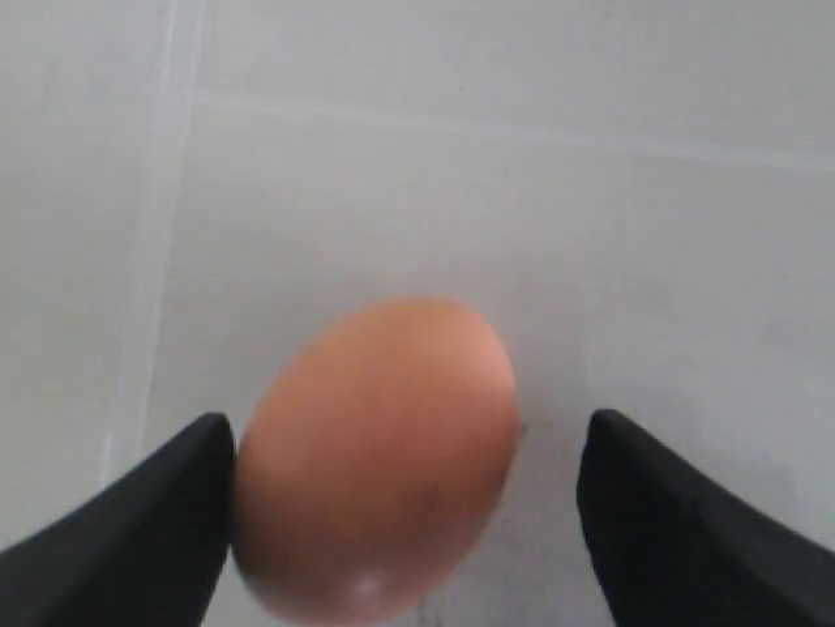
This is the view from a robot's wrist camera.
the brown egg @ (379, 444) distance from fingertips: 2.2 cm
